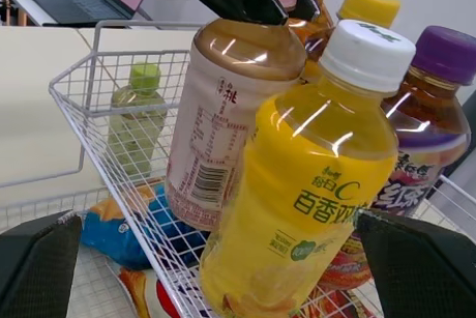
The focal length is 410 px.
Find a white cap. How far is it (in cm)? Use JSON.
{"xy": [365, 54], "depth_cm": 14.3}
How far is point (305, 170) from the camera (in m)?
0.15
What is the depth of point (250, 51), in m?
0.20
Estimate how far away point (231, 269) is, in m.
0.20
